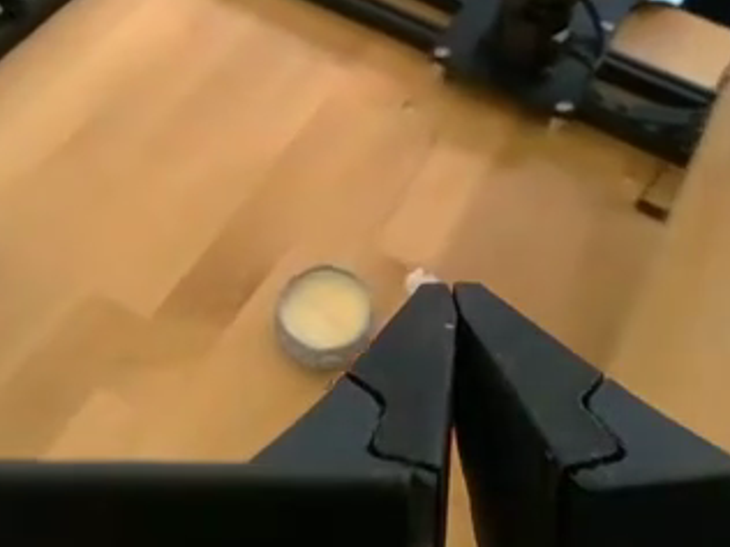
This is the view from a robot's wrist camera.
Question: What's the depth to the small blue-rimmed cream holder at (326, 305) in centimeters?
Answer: Approximately 46.8 cm

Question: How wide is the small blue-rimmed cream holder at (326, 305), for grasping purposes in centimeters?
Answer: Approximately 6.0 cm

